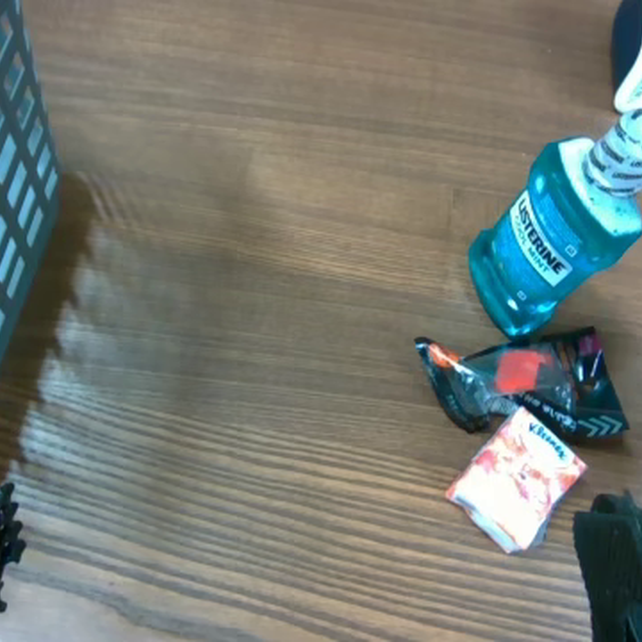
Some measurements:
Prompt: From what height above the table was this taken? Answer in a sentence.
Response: The camera is at 37.5 cm.

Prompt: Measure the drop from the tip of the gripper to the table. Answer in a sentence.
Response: The tips are 27.5 cm up.

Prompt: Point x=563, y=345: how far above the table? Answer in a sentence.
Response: Its height is 1.6 cm.

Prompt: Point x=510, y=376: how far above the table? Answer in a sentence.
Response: Its height is 2.8 cm.

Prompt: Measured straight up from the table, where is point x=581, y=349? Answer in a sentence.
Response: It's 1.7 cm up.

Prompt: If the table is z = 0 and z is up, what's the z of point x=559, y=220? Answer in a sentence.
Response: It's 11.6 cm up.

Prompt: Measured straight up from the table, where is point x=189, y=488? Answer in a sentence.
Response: Its height is 0.0 cm.

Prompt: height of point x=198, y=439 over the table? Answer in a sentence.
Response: Its height is 0.0 cm.

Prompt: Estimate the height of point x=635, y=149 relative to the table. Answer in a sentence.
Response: It's 17.2 cm up.

